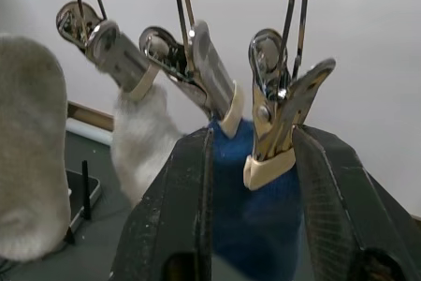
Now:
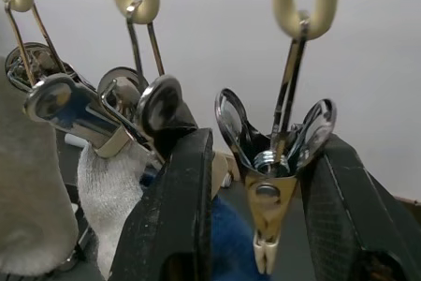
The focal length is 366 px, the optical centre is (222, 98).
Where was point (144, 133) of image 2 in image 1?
moved
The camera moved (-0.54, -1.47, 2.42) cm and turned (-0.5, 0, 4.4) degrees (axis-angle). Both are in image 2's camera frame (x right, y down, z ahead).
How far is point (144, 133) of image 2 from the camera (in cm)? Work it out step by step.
Match in image 1: it moved, so can't triangulate
Depth by eye ≈ 9.0 cm
